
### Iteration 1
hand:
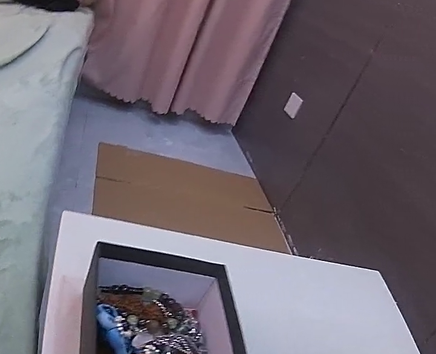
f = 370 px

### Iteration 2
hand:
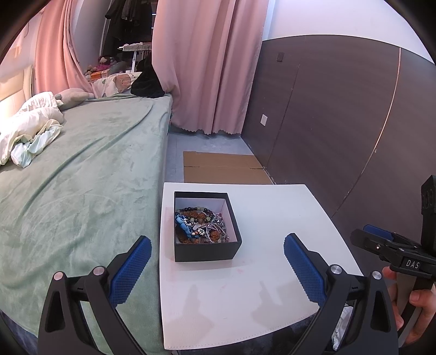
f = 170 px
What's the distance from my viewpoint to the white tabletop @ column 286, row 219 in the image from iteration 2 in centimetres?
39 centimetres from the camera.

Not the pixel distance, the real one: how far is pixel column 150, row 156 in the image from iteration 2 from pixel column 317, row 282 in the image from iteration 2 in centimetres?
It's about 55 centimetres.

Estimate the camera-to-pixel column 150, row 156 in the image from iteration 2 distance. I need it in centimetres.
I'd say 52 centimetres.

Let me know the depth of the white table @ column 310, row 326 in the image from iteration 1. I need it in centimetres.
Roughly 36 centimetres.

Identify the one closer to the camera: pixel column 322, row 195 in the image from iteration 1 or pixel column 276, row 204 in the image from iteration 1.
Pretty sure it's pixel column 322, row 195 in the image from iteration 1.

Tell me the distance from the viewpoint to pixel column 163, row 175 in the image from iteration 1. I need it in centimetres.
Somewhere near 137 centimetres.

